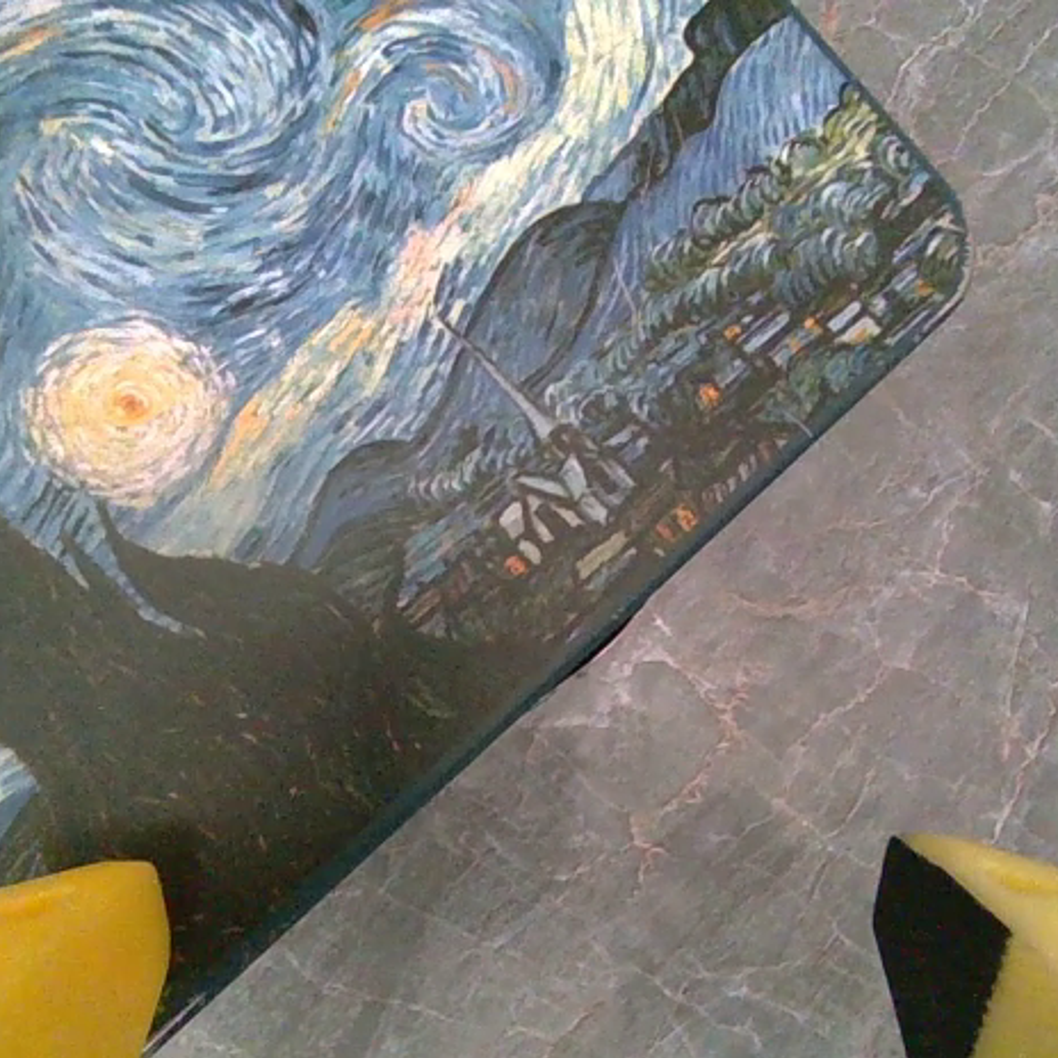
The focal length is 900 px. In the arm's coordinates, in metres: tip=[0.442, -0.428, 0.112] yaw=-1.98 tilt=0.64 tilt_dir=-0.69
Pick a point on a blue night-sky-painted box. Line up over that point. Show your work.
Blue night-sky-painted box: at (311, 343)
Going straight down, the gripper lands at: (433, 792)
Error right in the picture ≈ -0.023 m
Error up in the picture ≈ 0.064 m
Picture right, in the arm's axes = (cos(yaw), sin(yaw)) = (cos(-1.98), sin(-1.98)) = (-0.398, -0.917)
Picture up, in the arm's axes = (-sin(yaw), cos(yaw)) = (0.917, -0.398)
Move = error right * picture right + error up * picture up = -0.023 * (-0.398, -0.917) + 0.064 * (0.917, -0.398) = (0.068, -0.004) m
Goal = tip + move = (0.442, -0.428) + (0.068, -0.004) = (0.510, -0.432) m
Distance to move = sqrt(0.068^2 + (-0.004)^2) = 0.068 m
Lined up already (within 0.02 m)? 0.068 >= 0.02, so no
